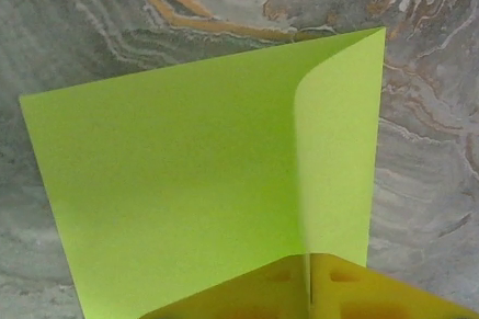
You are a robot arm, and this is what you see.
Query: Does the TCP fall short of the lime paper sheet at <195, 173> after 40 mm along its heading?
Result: No.
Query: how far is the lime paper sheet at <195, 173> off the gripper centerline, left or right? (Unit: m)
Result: Left by 0.027 m.
